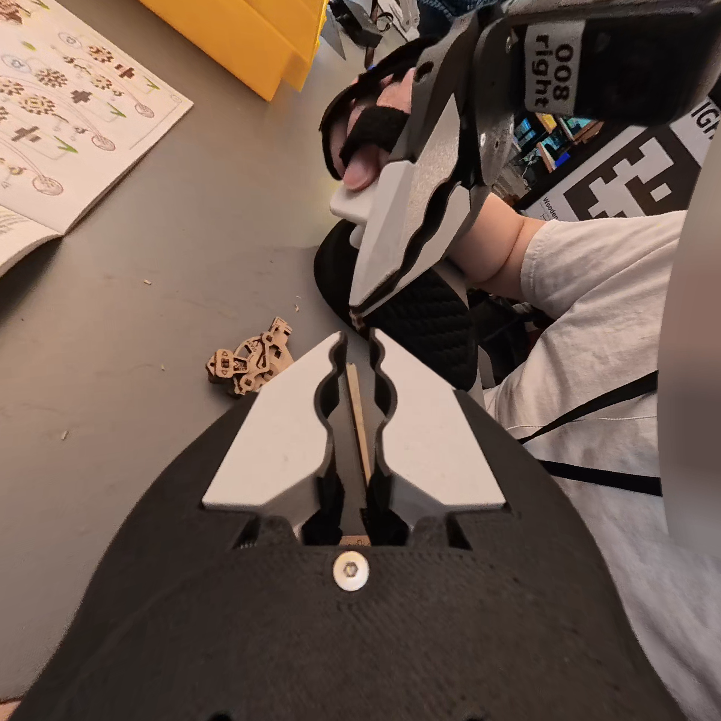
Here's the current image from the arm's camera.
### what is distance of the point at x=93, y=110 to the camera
About 0.171m

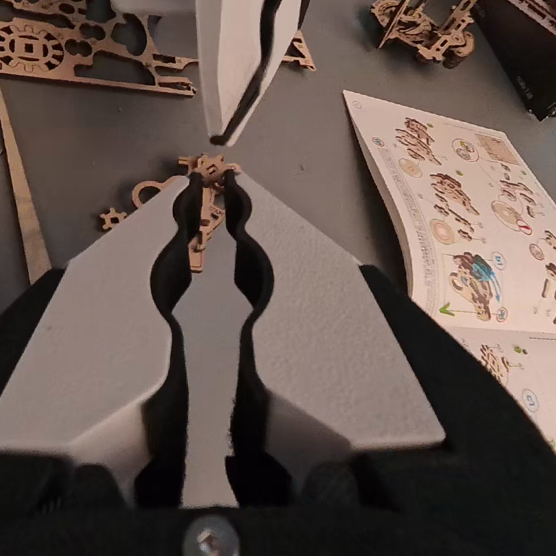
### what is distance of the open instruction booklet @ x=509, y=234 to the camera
About 0.281m

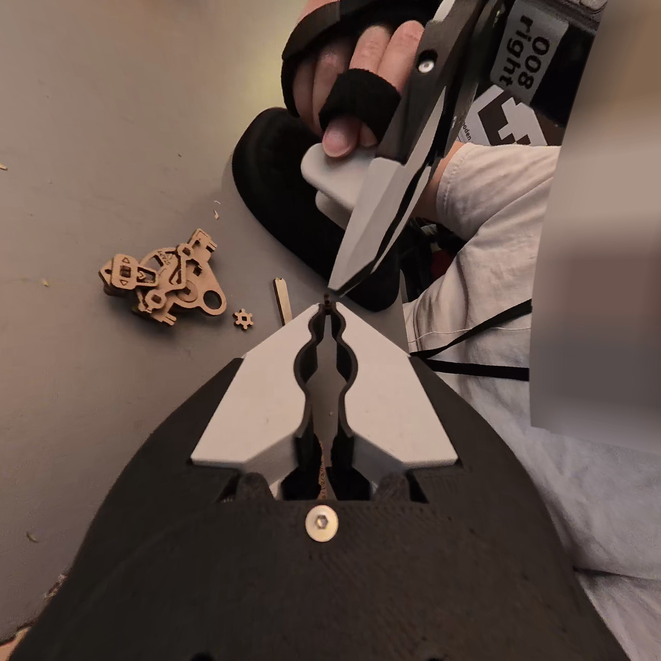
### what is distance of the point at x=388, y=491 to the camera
About 0.058m

